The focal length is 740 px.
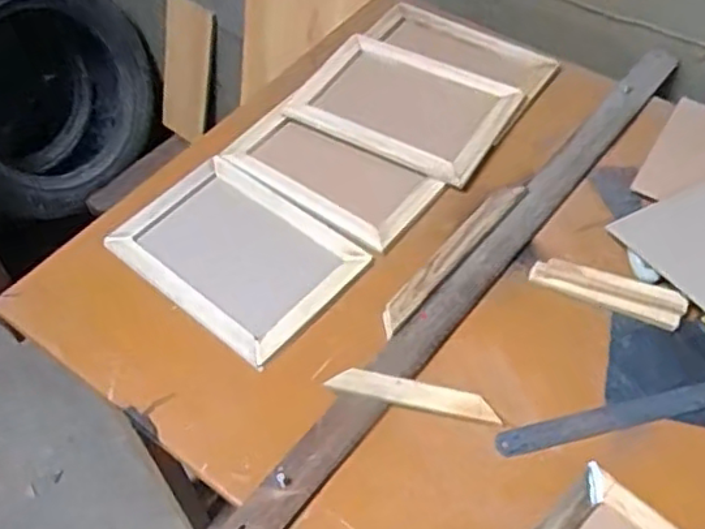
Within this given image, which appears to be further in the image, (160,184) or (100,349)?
(160,184)

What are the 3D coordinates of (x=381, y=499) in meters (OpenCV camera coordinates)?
(0.030, 0.244, 0.757)

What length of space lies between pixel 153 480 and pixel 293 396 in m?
0.894

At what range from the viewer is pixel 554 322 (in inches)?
34.64

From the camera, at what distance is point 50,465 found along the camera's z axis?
1586 millimetres

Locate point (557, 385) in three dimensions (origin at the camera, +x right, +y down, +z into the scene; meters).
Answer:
(0.232, 0.137, 0.838)

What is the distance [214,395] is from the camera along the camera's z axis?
846mm

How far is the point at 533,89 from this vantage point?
1108 mm

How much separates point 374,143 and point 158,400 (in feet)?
1.536

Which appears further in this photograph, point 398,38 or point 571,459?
point 398,38

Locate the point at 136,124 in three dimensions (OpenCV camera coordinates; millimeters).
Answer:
(-608, -393, 2065)

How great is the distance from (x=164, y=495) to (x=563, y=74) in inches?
45.47

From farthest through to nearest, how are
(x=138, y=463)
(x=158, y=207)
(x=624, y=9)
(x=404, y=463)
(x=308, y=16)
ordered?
(x=138, y=463), (x=308, y=16), (x=624, y=9), (x=158, y=207), (x=404, y=463)

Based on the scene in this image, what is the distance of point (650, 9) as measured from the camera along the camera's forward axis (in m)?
1.158

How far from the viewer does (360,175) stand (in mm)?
1026

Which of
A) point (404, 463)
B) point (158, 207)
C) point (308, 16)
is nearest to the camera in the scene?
point (404, 463)

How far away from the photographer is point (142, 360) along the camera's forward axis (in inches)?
34.41

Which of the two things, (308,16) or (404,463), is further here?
(308,16)

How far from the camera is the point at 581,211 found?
98.4 cm

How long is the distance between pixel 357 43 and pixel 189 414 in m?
0.647

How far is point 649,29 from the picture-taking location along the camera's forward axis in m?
1.175

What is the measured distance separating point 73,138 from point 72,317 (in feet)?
4.116

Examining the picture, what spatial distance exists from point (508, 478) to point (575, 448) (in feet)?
0.270
